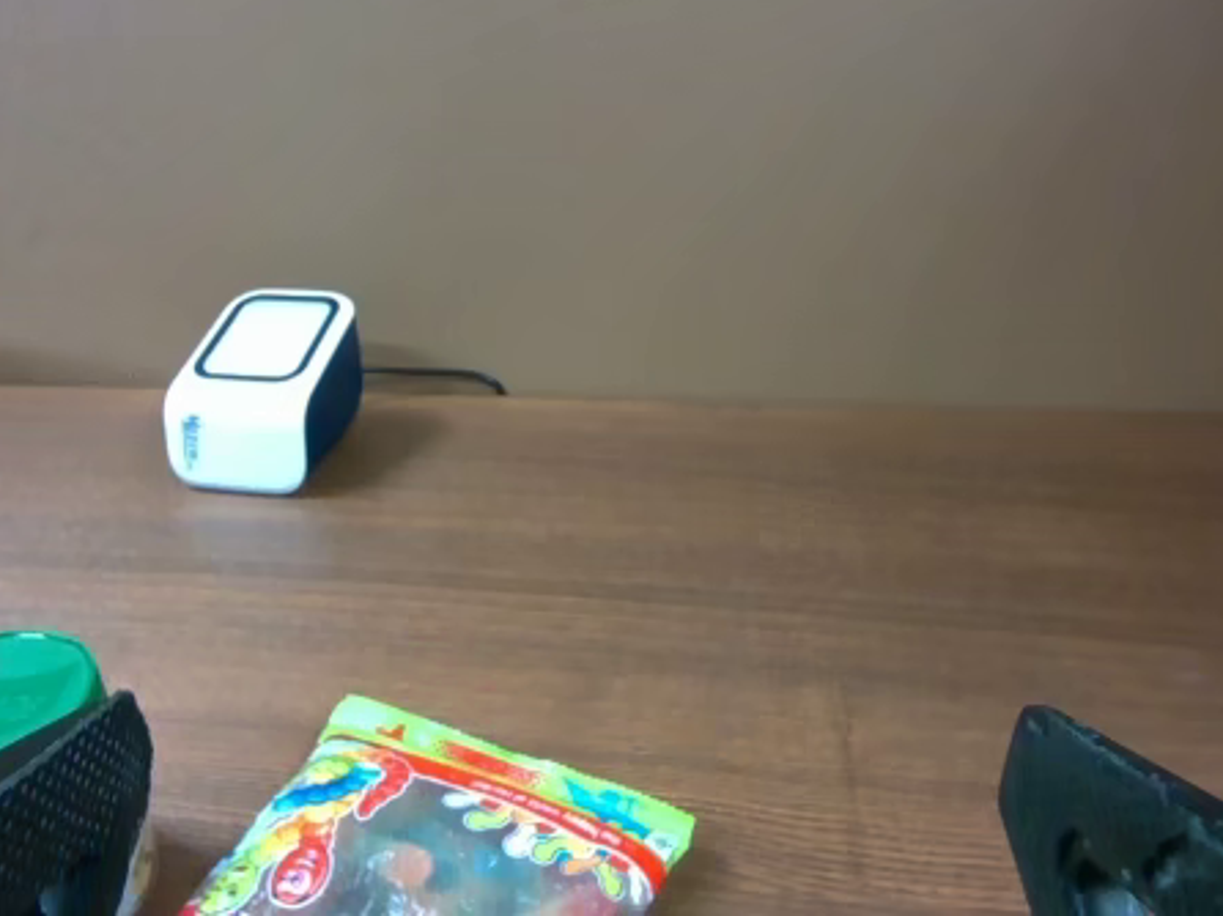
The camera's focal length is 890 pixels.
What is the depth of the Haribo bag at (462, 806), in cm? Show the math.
Real size ≈ 12.8 cm
Edges: (264, 806), (675, 806)
Size in the image = 675 − 264 = 411 px
Depth = focal length × real size / size in the image = 890 × 12.8 / 411 = 27.7 cm
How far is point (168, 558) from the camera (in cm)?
46.3
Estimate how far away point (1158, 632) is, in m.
0.390
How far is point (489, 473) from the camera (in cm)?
53.9
